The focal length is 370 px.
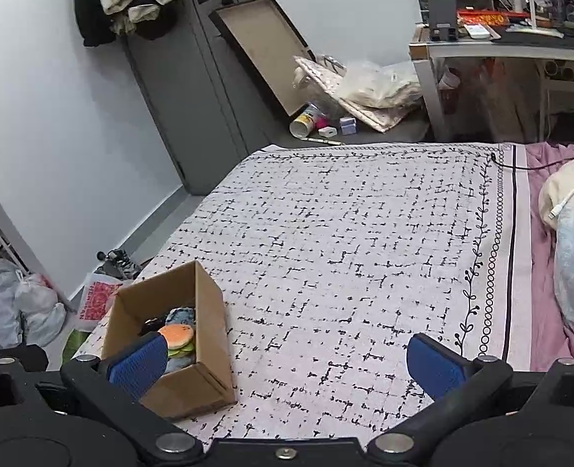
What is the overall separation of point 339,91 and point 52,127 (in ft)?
3.896

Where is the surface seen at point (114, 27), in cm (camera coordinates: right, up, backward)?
(-74.3, 89.4, -131.2)

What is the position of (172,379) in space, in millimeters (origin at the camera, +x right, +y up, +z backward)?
(-127, -160, -377)

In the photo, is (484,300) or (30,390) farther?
(484,300)

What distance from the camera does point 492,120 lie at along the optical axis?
3.108 ft

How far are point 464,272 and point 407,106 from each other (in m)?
0.714

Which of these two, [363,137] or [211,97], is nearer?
[363,137]

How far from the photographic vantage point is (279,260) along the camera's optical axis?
62.0cm

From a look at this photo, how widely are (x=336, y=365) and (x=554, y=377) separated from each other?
0.378 m

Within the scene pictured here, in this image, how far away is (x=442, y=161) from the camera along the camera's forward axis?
68.9 cm

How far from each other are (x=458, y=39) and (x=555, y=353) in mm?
639

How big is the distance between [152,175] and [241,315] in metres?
1.485

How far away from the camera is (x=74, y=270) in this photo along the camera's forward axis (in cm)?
146.6

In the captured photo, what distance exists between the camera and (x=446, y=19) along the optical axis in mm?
647

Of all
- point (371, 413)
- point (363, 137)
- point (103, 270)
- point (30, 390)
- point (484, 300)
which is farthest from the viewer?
point (103, 270)

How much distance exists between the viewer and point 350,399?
382 mm

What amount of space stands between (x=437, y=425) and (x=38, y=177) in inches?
64.86

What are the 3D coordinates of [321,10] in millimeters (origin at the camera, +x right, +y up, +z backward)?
(121, 776, -1134)

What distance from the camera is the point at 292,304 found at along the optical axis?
53.3 centimetres

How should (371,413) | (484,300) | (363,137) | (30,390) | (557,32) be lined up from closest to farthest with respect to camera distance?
(30,390)
(371,413)
(484,300)
(557,32)
(363,137)

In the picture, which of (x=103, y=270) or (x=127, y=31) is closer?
(x=127, y=31)

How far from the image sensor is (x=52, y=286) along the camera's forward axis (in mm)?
1401

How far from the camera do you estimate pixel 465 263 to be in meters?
0.465
